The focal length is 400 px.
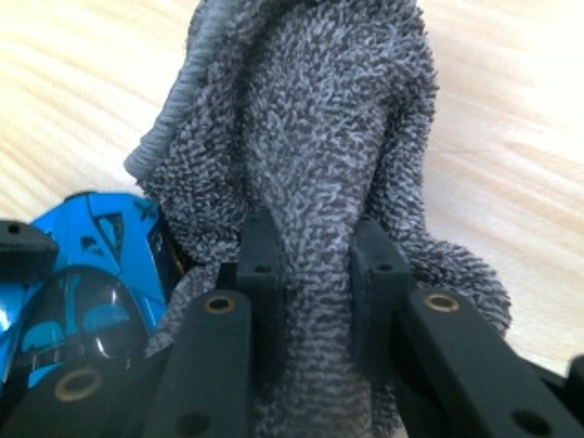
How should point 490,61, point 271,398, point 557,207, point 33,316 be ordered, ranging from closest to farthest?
point 271,398 < point 33,316 < point 557,207 < point 490,61

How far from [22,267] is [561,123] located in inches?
7.31

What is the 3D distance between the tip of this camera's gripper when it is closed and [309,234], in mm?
38

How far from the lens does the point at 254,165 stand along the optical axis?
89 mm

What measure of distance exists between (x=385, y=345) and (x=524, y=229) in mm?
91

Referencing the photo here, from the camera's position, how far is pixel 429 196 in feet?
0.469

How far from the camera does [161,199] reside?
99 millimetres

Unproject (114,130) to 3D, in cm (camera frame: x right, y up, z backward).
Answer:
(-7.6, 3.8, -16.5)

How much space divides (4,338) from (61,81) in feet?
0.394

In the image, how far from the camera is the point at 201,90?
0.088 metres

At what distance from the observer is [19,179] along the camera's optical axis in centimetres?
16.0

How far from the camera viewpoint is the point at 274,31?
8.6 centimetres

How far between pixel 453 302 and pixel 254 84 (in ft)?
0.198

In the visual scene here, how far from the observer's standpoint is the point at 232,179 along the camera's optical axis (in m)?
0.092

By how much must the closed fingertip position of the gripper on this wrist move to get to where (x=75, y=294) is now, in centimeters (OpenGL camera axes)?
(-6.8, -1.6, -0.3)

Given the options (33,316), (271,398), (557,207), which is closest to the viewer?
(271,398)

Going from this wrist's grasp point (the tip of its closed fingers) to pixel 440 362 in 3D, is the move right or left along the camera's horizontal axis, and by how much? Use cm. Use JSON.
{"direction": "right", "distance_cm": 1.7}

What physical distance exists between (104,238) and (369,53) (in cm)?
9.5

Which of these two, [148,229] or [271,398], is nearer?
[271,398]

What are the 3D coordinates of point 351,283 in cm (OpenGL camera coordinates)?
(1.1, -1.2, -7.5)

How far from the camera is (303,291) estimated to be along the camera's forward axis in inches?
2.96

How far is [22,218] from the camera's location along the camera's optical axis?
0.504 ft

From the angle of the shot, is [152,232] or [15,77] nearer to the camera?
[152,232]

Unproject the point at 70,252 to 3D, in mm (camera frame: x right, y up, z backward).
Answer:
(-70, -11, -122)

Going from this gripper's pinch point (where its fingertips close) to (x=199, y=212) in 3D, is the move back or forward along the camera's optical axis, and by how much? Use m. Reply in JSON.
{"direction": "back", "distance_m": 0.018}

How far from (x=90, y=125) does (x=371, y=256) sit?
147mm

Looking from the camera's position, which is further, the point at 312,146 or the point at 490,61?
the point at 490,61
